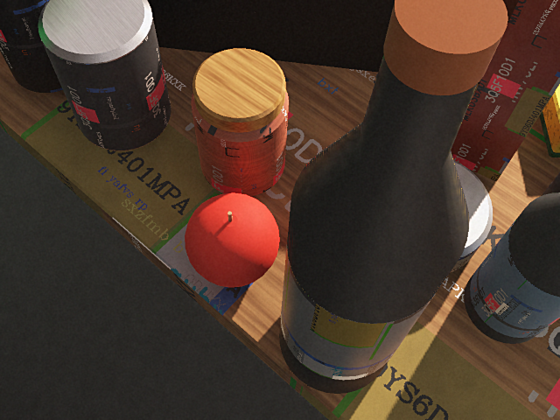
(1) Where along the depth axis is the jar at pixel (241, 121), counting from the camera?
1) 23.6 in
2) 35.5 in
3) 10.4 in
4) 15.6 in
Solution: 4
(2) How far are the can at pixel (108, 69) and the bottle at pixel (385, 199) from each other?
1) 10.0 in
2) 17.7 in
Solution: 1
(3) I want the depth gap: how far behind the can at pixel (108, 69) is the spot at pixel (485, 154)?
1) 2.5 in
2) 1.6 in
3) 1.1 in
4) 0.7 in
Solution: 1
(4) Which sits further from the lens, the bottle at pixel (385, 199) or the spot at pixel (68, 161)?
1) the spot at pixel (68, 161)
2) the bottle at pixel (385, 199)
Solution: 1
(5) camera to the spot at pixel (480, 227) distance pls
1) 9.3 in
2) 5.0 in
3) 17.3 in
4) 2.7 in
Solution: 3
